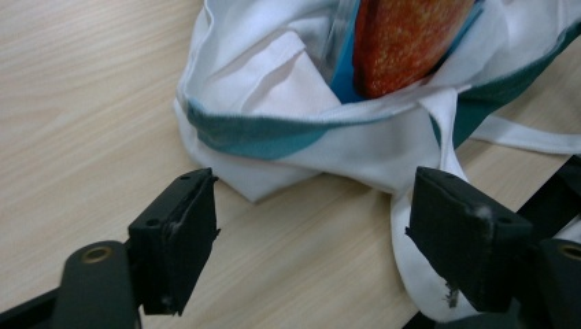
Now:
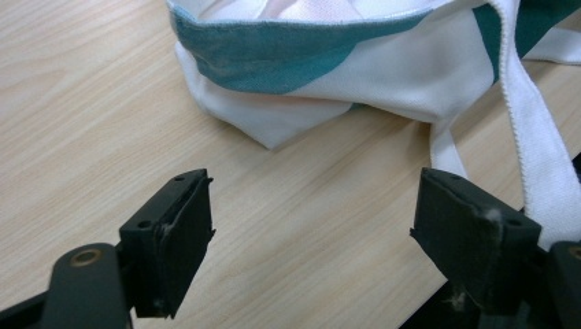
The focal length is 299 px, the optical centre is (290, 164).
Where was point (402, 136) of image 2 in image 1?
[366, 198]
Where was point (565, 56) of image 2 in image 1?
[497, 139]
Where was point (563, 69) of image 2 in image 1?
[496, 149]
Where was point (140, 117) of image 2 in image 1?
[132, 161]
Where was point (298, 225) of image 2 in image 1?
[272, 274]
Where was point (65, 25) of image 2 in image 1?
[64, 65]
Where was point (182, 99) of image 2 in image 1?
[174, 147]
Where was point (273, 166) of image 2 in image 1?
[253, 217]
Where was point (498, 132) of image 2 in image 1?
hidden
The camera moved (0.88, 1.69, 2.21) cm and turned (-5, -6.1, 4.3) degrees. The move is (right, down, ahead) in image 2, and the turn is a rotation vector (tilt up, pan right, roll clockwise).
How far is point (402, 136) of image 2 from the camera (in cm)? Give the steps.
Match in image 1: (366, 198)
Lens distortion: small
With the camera's turn undone = (366, 198) rotated by (5, 6.1, -4.3) degrees = (402, 165)
Shift in y = 165 - 136 = 29 px
Pixels from centre = 165 - 164 = 1 px
Depth = (focal length * move down - pixels from centre * move ahead) / shift = (299 * 1.69 - 1 * 2.21) / 29 = (505.31 - 2.21) / 29 = 503.1 / 29 = 17.3 cm
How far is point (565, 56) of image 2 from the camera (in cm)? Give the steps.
Match in image 1: (497, 139)
Lens distortion: small
With the camera's turn undone = (497, 139) rotated by (5, 6.1, -4.3) degrees = (548, 91)
Shift in y = 91 - 56 = 35 px
Pixels from centre = 91 - 164 = -73 px
Depth = (focal length * move down - pixels from centre * move ahead) / shift = (299 * 1.69 - (-73) * 2.21) / 35 = (505.31 - (-161.33)) / 35 = 666.64 / 35 = 19.0 cm
